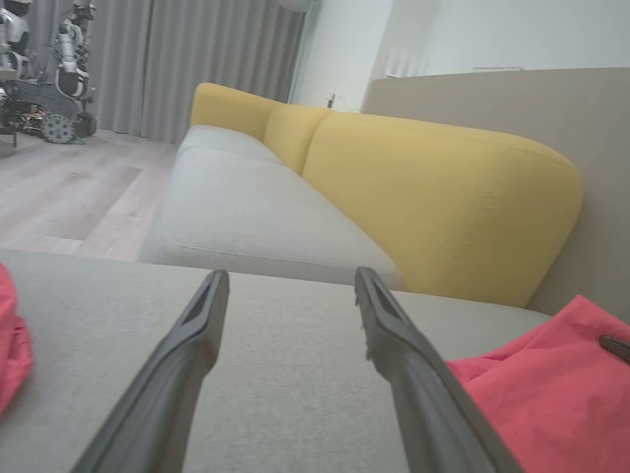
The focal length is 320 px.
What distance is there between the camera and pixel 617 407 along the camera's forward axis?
0.810 feet

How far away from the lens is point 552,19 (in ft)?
3.940

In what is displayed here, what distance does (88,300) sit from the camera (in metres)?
0.291

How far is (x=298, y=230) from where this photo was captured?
71.7 centimetres

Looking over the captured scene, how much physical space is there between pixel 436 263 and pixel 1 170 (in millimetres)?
1955

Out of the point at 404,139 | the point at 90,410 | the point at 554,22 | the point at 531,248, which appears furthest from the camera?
the point at 554,22

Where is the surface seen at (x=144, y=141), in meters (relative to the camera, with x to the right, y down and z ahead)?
(-1.618, -0.905, 2.944)

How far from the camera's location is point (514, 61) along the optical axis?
132.6 centimetres

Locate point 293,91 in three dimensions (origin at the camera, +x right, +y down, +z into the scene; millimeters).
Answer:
(-216, -1426, 3203)

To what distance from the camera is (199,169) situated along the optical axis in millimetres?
1020

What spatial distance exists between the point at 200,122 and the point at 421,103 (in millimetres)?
1830

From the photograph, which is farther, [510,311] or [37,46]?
[37,46]

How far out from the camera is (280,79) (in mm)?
3333

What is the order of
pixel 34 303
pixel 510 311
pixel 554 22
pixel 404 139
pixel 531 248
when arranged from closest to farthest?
pixel 34 303 < pixel 510 311 < pixel 531 248 < pixel 404 139 < pixel 554 22

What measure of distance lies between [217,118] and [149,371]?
9.137 ft

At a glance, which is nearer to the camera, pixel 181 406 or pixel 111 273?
pixel 181 406

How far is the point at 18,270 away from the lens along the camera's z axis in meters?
0.308

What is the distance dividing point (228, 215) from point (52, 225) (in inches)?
34.62

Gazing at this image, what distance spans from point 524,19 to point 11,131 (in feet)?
8.701

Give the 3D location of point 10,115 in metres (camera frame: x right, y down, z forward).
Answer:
(-2.137, -0.862, 2.047)

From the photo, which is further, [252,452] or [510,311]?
[510,311]

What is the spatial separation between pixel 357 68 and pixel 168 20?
6.794 feet

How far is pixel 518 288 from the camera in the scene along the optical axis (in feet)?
2.547
